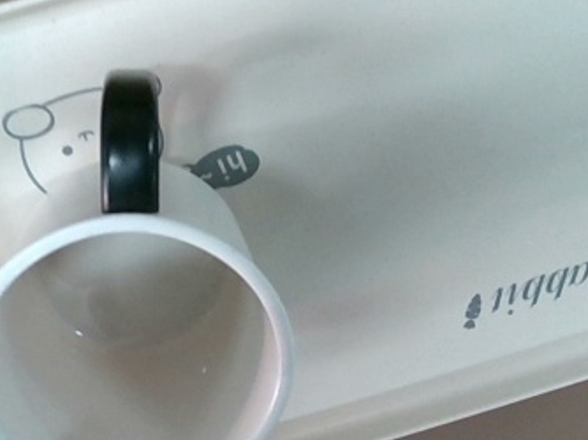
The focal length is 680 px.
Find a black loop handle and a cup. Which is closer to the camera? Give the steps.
Black loop handle: pixel (129, 127), depth ≈ 18.6 cm
Cup: pixel (124, 349), depth ≈ 28.2 cm
Compare the depths: 18.6 < 28.2
Answer: black loop handle
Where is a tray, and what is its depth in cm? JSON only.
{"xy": [449, 92], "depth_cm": 26.5}
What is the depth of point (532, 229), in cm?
29.2
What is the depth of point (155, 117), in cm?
19.0
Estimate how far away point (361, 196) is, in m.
0.276
